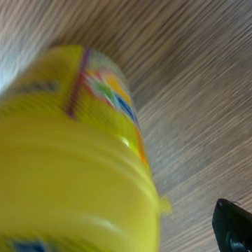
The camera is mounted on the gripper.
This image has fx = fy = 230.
Please report the distance between the lens and the yellow container at (41,154).

around 0.069 meters

Up or down, in the image from the gripper's camera, to point the fingers at the yellow container at (41,154)?

up

to reach the yellow container at (41,154) do the jaws go right?

no

